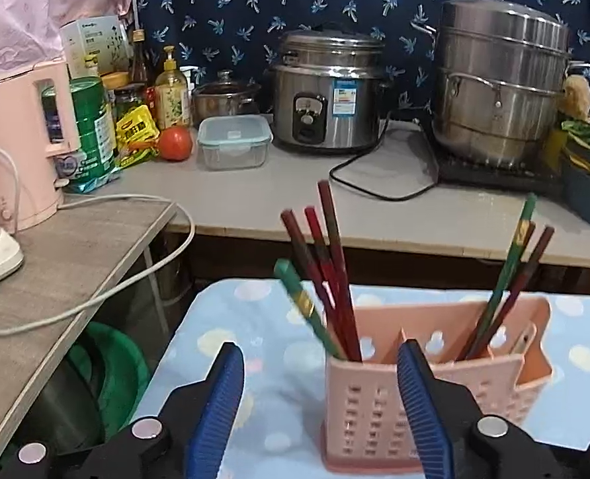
i need the depth for the spot at x=358, y=342
[cm] A rough figure will do. Leave out the unit. 30
i need the depth for the spot at x=36, y=18
[cm] A rough figure will do. Leave out the unit. 67
i need the depth for the spot at x=89, y=254
[cm] A rough figure will do. Leave out the unit. 50
i need the depth for the spot at x=306, y=47
[cm] A rough figure will do. Leave out the unit. 76
i need the depth for the spot at x=575, y=45
[cm] A rough figure will do. Leave out the unit. 82
i need the depth for the spot at x=292, y=464
[cm] A rough figure will do. Leave out the unit. 33
